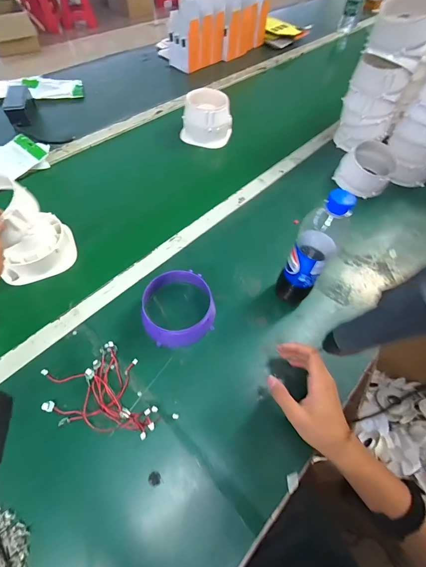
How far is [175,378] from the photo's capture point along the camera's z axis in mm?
437

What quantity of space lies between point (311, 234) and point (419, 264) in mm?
312

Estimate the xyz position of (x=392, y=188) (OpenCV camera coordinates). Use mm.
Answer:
(463, -244, 704)

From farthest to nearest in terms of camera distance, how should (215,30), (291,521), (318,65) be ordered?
(318,65) → (215,30) → (291,521)

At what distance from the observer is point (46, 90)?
814 mm

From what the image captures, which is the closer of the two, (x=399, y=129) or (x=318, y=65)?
(x=399, y=129)

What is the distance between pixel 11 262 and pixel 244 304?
1.415 feet

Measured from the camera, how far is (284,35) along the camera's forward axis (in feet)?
3.59

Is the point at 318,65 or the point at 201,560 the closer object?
the point at 201,560

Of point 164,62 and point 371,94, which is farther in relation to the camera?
point 164,62

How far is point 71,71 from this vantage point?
0.95 metres

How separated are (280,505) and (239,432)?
95 mm

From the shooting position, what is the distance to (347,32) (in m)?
1.18

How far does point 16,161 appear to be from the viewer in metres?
0.65

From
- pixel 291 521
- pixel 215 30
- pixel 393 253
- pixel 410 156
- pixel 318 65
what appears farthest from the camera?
pixel 318 65

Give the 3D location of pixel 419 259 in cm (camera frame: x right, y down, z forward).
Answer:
(43.6, -5.1, 58.3)

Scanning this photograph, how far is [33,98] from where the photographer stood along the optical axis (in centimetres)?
79.5

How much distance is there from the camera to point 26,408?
0.40 meters

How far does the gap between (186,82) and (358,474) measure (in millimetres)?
1162

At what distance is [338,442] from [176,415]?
0.22m

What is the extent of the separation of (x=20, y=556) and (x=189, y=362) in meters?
0.29

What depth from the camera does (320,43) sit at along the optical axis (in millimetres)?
1102

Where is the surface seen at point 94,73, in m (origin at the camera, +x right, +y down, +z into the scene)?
(-0.424, -0.755, 0.969)
